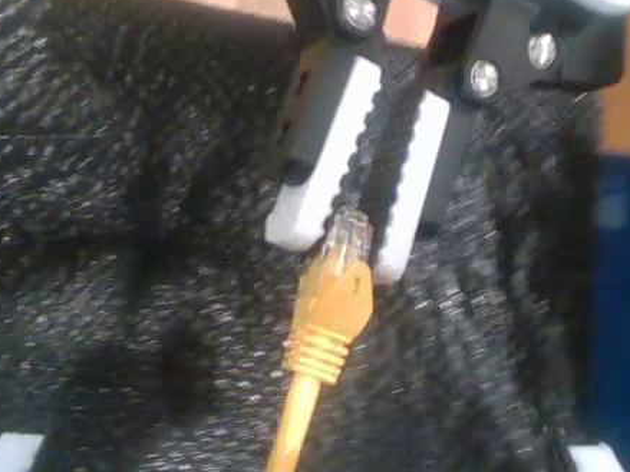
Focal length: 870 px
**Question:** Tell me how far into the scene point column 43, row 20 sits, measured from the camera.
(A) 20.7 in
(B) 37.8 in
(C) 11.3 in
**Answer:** (A) 20.7 in

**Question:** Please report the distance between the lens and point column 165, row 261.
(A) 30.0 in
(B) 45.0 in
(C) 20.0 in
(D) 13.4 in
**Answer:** (C) 20.0 in

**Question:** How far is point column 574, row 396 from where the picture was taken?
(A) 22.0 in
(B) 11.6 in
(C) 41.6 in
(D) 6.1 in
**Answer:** (A) 22.0 in

